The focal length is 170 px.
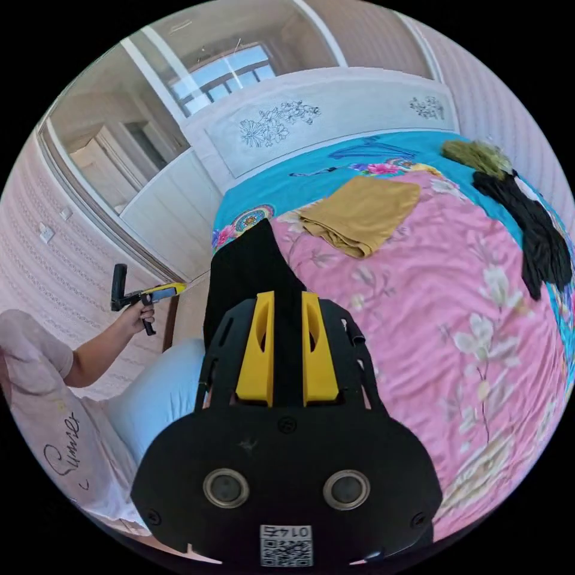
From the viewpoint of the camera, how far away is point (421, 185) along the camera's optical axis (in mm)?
369

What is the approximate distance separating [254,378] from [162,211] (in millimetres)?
1439

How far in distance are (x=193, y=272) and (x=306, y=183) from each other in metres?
1.37

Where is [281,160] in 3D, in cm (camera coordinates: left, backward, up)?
(4.7, -76.8, 75.0)

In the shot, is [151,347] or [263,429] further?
[151,347]

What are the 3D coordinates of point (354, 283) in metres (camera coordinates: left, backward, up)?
(-0.125, -0.308, 0.022)

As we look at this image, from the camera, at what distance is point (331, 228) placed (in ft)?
1.25

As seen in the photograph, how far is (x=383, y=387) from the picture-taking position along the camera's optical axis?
21.1 cm

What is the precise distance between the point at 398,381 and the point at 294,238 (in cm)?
39.1

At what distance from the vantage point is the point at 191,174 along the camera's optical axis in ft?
2.68

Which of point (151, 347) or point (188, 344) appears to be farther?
point (151, 347)

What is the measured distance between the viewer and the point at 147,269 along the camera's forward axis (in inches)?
48.97

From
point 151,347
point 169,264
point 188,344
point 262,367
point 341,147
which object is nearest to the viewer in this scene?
point 262,367

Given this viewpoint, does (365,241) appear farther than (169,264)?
No

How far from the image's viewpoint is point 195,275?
1533 millimetres

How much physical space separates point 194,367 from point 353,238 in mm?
503

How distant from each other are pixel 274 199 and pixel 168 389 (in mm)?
737

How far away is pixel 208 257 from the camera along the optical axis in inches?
55.18

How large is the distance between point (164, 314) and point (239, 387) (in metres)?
1.77

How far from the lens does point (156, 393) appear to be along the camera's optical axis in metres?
0.30

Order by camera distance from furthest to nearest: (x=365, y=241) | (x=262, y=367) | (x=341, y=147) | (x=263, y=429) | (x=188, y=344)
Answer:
(x=341, y=147) > (x=188, y=344) > (x=365, y=241) > (x=262, y=367) > (x=263, y=429)

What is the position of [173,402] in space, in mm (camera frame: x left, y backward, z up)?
(294, -314, -274)

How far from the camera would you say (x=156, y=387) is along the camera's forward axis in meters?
0.31
